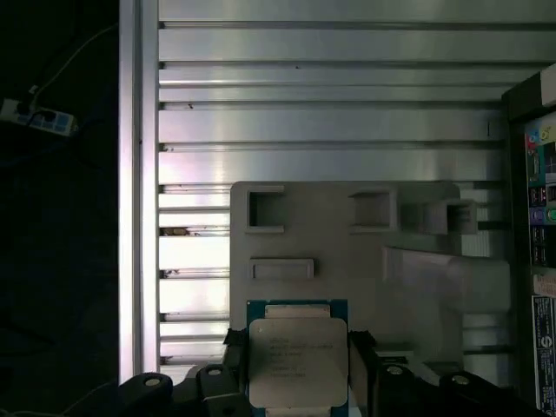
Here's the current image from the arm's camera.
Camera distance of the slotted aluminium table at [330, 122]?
around 33.0 cm
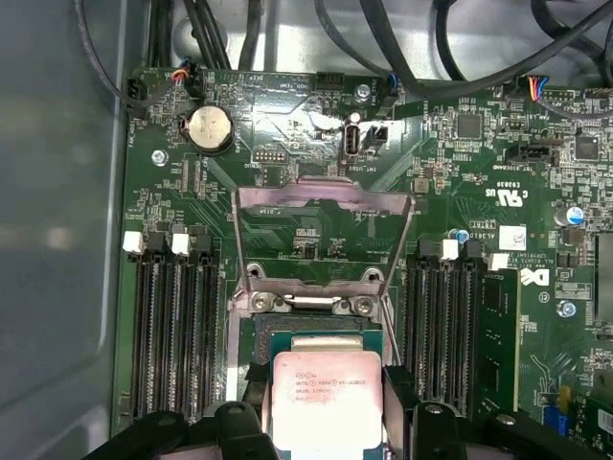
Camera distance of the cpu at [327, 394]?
around 14.3 cm
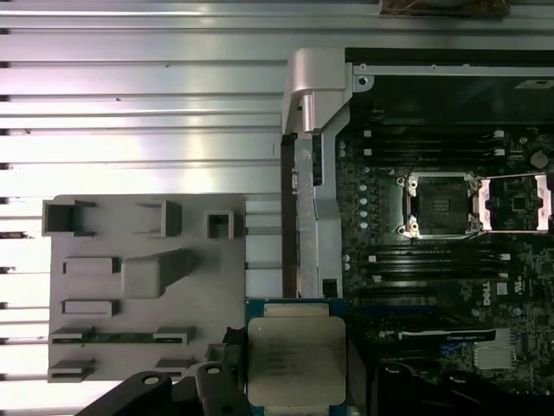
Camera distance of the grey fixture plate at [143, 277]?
around 24.8 cm
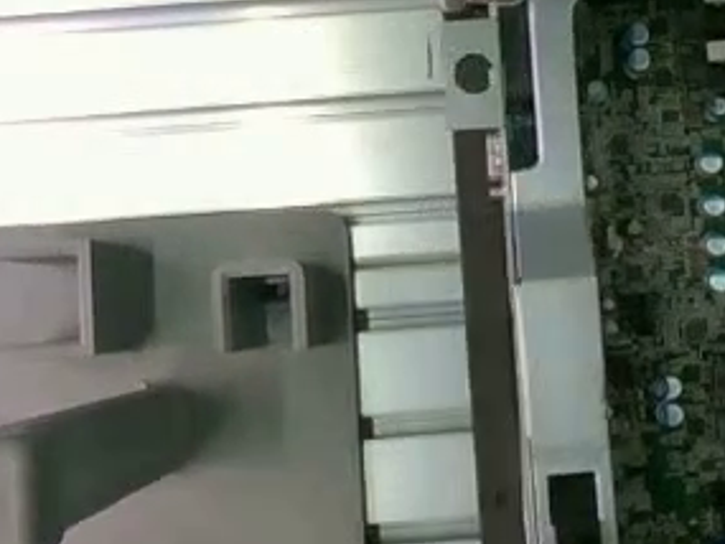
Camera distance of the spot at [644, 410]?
around 34.4 cm
